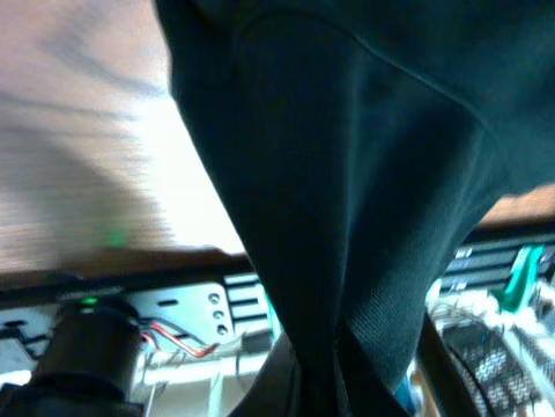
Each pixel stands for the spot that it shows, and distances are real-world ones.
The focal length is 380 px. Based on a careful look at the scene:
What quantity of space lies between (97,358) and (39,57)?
20.0 cm

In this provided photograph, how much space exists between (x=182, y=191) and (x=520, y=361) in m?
1.661

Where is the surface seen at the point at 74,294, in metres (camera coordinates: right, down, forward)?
(-0.149, 0.064, 0.292)

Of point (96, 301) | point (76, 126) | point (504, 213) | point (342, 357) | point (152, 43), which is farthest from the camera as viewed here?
point (504, 213)

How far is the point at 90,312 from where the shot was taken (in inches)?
11.32

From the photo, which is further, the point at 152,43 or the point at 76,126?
the point at 76,126

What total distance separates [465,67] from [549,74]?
64 mm

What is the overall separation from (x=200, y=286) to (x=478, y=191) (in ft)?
0.758

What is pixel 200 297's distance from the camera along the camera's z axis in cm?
29.6

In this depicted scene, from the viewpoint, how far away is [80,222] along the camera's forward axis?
11.40 inches

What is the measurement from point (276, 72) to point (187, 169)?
3.74 inches

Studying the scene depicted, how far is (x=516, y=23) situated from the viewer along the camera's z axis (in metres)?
0.230

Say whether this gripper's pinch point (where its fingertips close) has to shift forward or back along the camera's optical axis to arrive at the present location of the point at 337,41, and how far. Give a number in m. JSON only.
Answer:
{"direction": "forward", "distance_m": 0.134}

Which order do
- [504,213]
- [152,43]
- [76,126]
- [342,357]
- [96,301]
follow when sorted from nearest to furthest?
[342,357]
[152,43]
[76,126]
[96,301]
[504,213]

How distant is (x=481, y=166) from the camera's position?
0.278 meters

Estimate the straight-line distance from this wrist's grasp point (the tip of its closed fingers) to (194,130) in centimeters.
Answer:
17.8

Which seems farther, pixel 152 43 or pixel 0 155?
pixel 0 155

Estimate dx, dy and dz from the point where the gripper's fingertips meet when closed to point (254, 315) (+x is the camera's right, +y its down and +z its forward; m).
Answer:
(-0.027, 0.056, 0.224)

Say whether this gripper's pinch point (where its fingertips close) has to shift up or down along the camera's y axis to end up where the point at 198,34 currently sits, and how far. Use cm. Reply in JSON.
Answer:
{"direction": "up", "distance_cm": 13.8}

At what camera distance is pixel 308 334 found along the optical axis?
93 mm

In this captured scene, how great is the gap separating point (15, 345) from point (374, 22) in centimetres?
33.8

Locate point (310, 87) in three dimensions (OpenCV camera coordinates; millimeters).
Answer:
(20, -72, 222)

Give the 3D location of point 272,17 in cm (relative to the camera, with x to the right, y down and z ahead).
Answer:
(-0.3, -11.4, 22.5)

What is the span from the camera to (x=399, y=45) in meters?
0.239

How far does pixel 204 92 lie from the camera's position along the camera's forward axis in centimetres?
24.1

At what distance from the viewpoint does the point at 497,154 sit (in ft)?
0.924

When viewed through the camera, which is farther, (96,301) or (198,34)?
(96,301)
